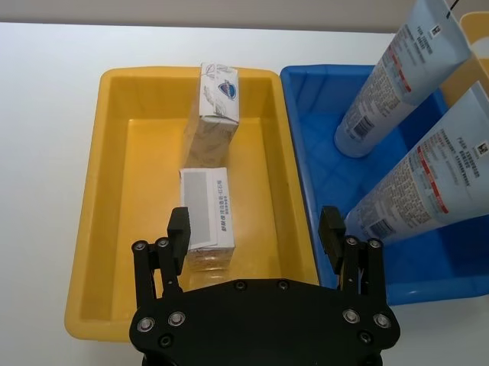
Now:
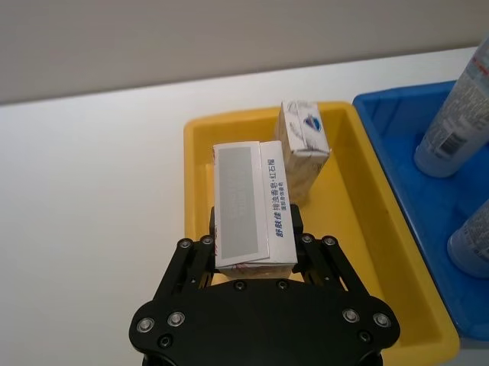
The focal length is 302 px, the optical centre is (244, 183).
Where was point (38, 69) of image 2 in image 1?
out of view
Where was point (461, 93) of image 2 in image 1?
[375, 79]
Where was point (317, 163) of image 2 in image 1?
[227, 131]
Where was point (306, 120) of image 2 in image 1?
[221, 86]
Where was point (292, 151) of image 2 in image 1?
[200, 116]
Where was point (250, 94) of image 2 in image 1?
[187, 48]
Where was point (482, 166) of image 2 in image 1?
[392, 151]
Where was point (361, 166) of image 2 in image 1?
[276, 138]
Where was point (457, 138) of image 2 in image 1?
[367, 122]
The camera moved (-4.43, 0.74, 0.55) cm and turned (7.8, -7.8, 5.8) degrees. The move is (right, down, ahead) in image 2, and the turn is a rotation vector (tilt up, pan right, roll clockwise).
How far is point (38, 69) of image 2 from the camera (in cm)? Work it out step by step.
Match in image 1: out of view, so can't triangulate
Depth ≈ 36.4 cm
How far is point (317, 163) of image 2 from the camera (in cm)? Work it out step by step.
Match in image 1: (227, 131)
Lens distortion: small
Without the rotation = (227, 131) rotated by (-7.8, 7.8, -5.8) degrees = (265, 172)
Disparity in x = 265 - 317 = -52 px
Pixels from centre = 265 - 244 = 21 px
Depth = (focal length × move right - pixels from centre × move ahead) / disparity = (302 × (-4.43) - 21 × 0.55) / (-52) = (-1337.86 - 11.55) / (-52) = -1349.41 / (-52) = 26.0 cm
